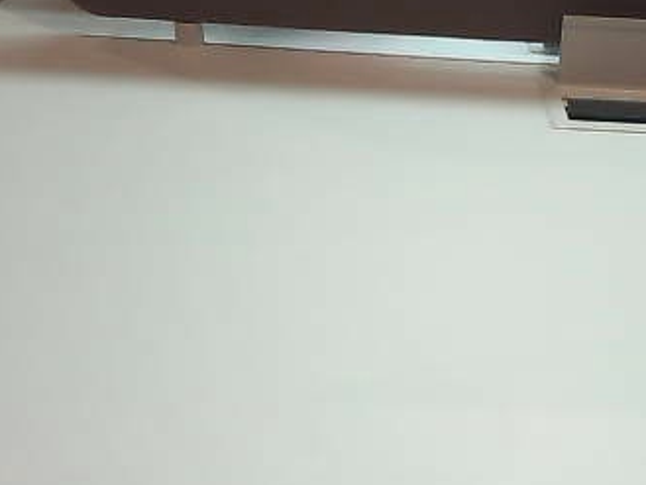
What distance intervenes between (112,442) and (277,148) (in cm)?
29.0

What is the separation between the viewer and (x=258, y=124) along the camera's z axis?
636 mm

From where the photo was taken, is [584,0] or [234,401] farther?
[584,0]

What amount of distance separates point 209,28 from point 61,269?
15.64 inches

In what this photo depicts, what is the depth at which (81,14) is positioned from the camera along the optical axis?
881 mm

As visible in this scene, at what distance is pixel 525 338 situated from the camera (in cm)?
40.1

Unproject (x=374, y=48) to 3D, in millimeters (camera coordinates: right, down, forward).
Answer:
(46, -173, 799)

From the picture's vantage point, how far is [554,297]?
43.1 cm

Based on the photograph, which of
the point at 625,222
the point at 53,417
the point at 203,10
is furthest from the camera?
the point at 203,10

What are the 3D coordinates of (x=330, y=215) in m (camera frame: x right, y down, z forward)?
(0.005, -0.016, 0.514)

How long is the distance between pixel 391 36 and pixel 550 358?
17.54 inches

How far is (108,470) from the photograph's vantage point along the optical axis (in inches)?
13.23

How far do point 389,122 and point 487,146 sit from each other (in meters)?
0.077

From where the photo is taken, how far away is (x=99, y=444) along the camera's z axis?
34.8cm

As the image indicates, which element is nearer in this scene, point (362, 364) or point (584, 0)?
point (362, 364)

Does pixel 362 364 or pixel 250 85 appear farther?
pixel 250 85

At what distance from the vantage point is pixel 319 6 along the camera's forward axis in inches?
29.94

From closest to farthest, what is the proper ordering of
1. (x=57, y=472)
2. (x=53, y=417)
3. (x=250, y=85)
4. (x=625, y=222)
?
(x=57, y=472) < (x=53, y=417) < (x=625, y=222) < (x=250, y=85)

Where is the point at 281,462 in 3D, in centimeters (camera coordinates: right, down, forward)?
(-1.5, 8.2, 33.5)

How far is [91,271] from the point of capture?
461mm

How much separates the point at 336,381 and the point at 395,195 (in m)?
0.184

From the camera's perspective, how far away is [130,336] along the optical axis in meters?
0.411

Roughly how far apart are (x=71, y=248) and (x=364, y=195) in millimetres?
164
